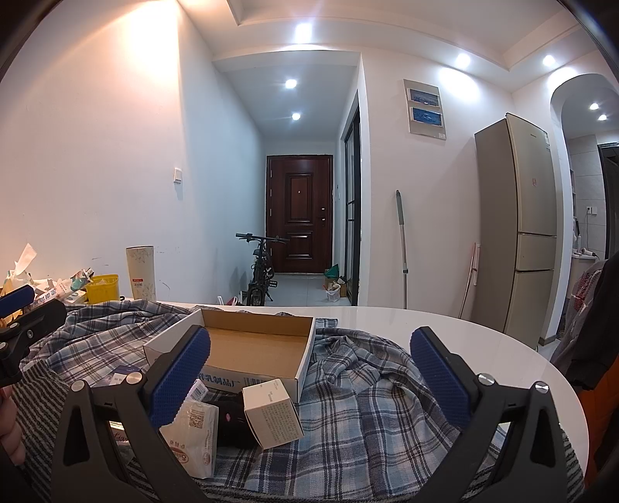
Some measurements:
[request] Would pixel (192, 204) be farther from the viewpoint than pixel (308, 158)?
[reply] no
[request] Can you estimate how far pixel (192, 204) is from pixel (130, 254)?
[reply] approx. 1.2 metres
[request] What's the range from the camera to pixel (451, 136)?
[reply] approx. 1.4 metres
